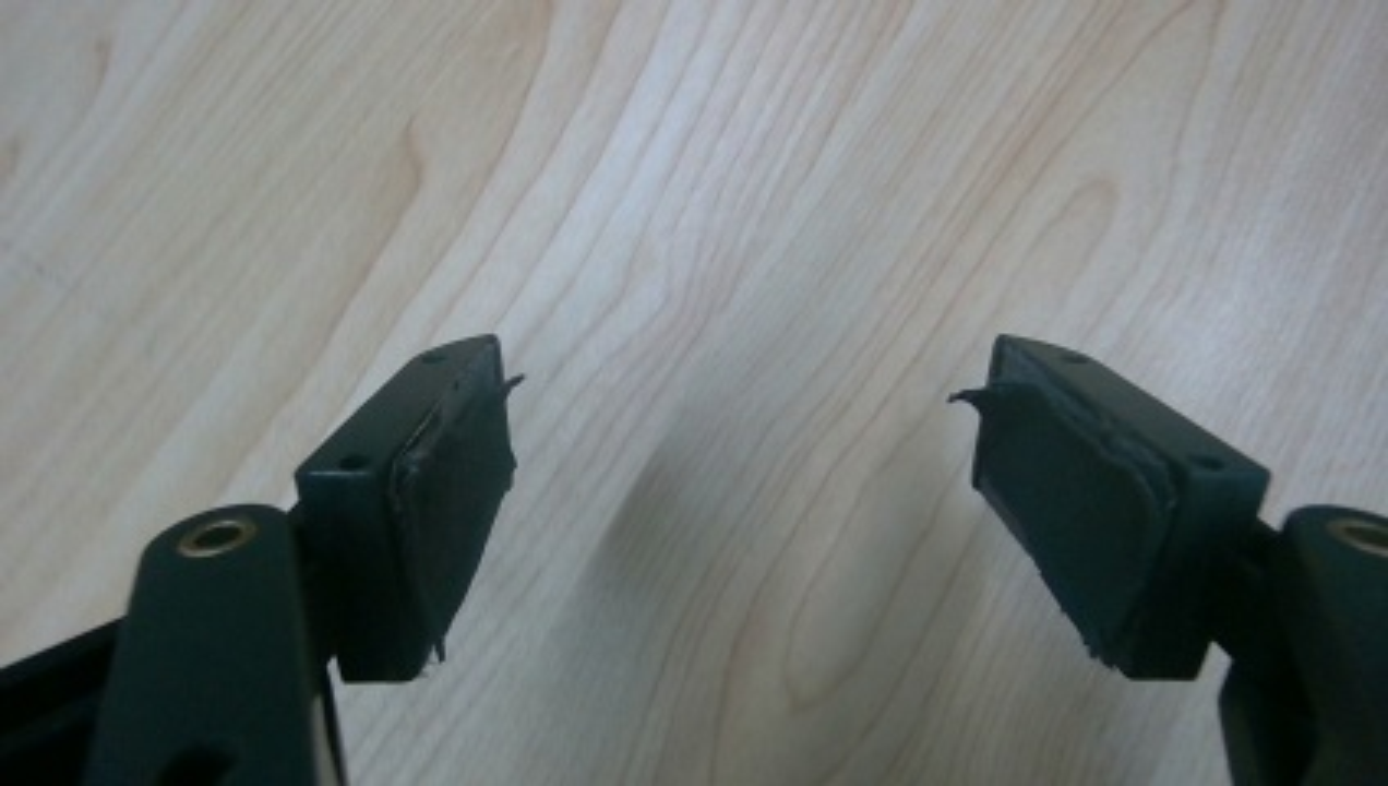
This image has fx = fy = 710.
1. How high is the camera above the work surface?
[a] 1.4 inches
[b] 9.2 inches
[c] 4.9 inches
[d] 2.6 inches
c
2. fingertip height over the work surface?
0.6 inches
